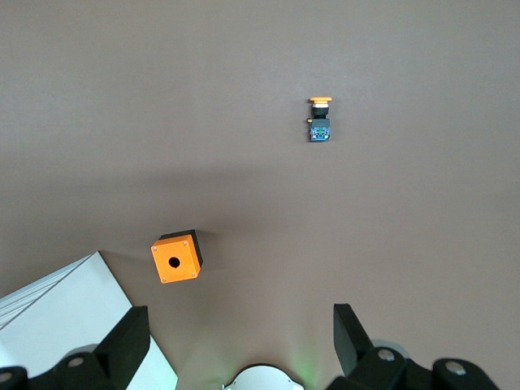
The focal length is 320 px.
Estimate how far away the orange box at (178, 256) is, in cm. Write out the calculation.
Actual span ≈ 8.5 cm
Edge pixels: (155, 262), (199, 251)
Span in pixels = √((199 - 155)² + (262 - 251)²) = 45 px
Distance from the camera = focal length × actual span / span in pixels = 320 × 8.5 / 45 = 60.4 cm
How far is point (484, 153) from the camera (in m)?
0.598
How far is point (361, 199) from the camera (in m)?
0.625
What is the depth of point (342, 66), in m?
0.566
